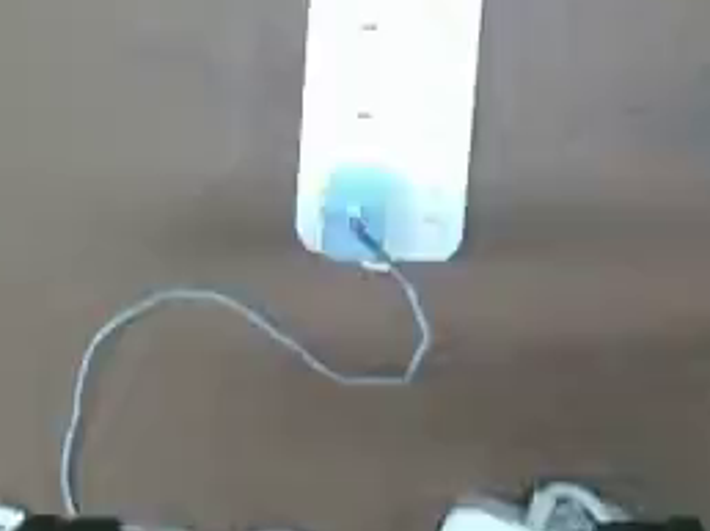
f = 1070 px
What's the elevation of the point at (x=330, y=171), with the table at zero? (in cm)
1.7 centimeters.
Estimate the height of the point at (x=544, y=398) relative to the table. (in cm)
0.0 centimeters.
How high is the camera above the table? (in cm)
52.6 centimeters.
